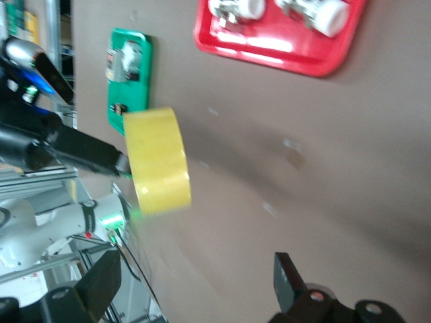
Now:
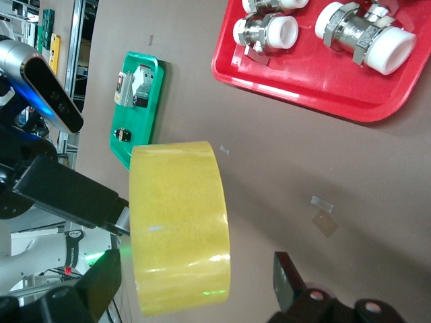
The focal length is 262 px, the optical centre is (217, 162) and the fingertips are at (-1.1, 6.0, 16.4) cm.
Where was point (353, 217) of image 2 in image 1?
[315, 151]
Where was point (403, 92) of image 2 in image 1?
[343, 49]
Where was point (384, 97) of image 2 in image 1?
[330, 54]
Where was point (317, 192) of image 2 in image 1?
[288, 135]
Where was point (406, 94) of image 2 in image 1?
[346, 50]
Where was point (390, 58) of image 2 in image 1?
[331, 22]
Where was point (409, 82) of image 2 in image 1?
[346, 41]
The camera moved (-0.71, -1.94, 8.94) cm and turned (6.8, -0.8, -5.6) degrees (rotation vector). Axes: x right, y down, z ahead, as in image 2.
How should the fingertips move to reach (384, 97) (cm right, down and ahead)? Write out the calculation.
Match in image 1: (330, 54)
Lens distortion: small
With the camera's turn undone = (330, 54) rotated by (-6.8, 0.8, 5.6) degrees = (338, 99)
Shift in x = 338 - 384 = -46 px
Pixels from centre = 338 - 217 = 121 px
Depth = (focal length · move right - pixels from centre · move ahead) / shift = (262 · (-0.71) - 121 · 8.94) / (-46) = (-186.02 - 1081.74) / (-46) = -1267.76 / (-46) = 27.6 cm
Right of the camera ≈ 17.9 cm
Down from the camera ≈ -7.0 cm
Offset = (right, down, depth) - fingertips = (17.9, -7.0, 27.6) - (-1.1, 6.0, 16.4) = (19.0, -13.0, 11.2) cm
If I closed now, would that point be between the fingertips? no
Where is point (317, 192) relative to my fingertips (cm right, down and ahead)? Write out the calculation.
Match in image 1: (288, 135)
Lens distortion: small
With the camera's turn undone = (288, 135) rotated by (-6.8, 0.8, 5.6) degrees = (292, 173)
Shift in x = 292 - 317 = -25 px
Pixels from centre = 292 - 217 = 75 px
Depth = (focal length · move right - pixels from centre · move ahead) / shift = (262 · (-0.71) - 75 · 8.94) / (-25) = (-186.02 - 670.5) / (-25) = -856.52 / (-25) = 34.3 cm
Right of the camera = (x - centre x) · depth / focal length = (317 - 217) · 34.3 / 262 = 13.1 cm
Down from the camera = (y - centre y) · depth / focal length = (192 - 162) · 34.3 / 262 = 3.9 cm
Offset = (right, down, depth) - fingertips = (13.1, 3.9, 34.3) - (-1.1, 6.0, 16.4) = (14.2, -2.1, 17.9) cm
If I closed now, would that point be between the fingertips? no
